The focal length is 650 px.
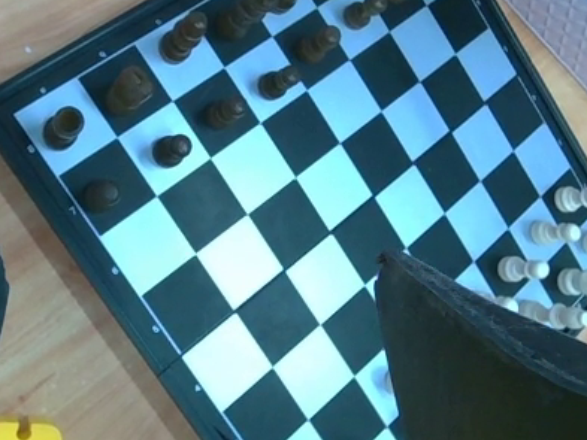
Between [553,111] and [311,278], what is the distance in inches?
8.41

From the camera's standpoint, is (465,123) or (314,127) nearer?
(314,127)

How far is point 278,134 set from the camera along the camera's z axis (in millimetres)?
353

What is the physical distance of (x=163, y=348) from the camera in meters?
0.316

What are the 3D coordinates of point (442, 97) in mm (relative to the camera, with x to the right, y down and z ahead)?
(89, -75, 409)

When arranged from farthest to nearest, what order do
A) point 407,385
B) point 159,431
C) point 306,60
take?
1. point 306,60
2. point 159,431
3. point 407,385

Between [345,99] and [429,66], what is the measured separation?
6.6cm

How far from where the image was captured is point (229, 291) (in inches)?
13.14

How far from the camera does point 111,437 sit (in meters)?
0.321

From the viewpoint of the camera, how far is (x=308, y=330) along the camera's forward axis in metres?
0.354

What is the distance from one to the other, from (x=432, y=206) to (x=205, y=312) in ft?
0.510

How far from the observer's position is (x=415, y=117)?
399 millimetres

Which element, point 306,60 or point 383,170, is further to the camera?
point 383,170

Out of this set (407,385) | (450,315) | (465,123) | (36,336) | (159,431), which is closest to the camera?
(450,315)

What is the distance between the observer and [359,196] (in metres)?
0.375

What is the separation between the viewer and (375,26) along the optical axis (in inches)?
15.32

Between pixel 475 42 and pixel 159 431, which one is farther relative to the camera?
pixel 475 42

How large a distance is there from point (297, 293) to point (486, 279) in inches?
5.10

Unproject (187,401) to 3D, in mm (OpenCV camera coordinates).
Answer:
(-53, 90, 320)

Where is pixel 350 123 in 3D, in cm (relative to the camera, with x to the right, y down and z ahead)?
(3.1, -5.6, 37.6)

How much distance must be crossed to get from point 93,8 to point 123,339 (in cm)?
17.6

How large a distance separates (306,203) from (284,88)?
0.210 ft

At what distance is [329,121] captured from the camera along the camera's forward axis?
369mm
